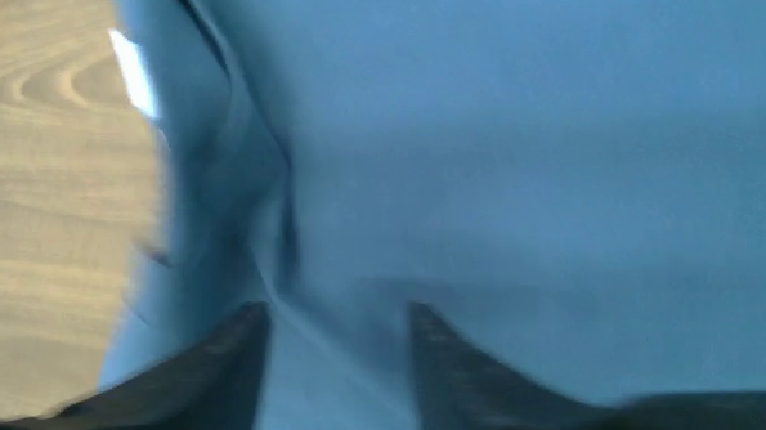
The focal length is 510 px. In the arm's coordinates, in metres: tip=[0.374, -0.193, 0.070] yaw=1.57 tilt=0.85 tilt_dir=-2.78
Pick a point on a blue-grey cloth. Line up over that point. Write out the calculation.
Blue-grey cloth: pixel (506, 134)
Going straight down, the gripper lands at: (390, 285)
Error right in the picture ≈ 0.043 m
Error up in the picture ≈ 0.055 m
Picture right, in the arm's axes = (cos(yaw), sin(yaw)) = (cos(1.57), sin(1.57)) = (0.001, 1.000)
Picture up, in the arm's axes = (-sin(yaw), cos(yaw)) = (-1.000, 0.001)
Move = error right × picture right + error up × picture up = 0.043 × (0.001, 1.000) + 0.055 × (-1.000, 0.001) = (-0.055, 0.043) m
Target = tip + move = (0.374, -0.193) + (-0.055, 0.043) = (0.319, -0.150) m
Distance to move = √((-0.055)² + 0.043²) = 0.070 m
Lined up before the move (within 0.02 m)? 0.070 ≥ 0.02, so no
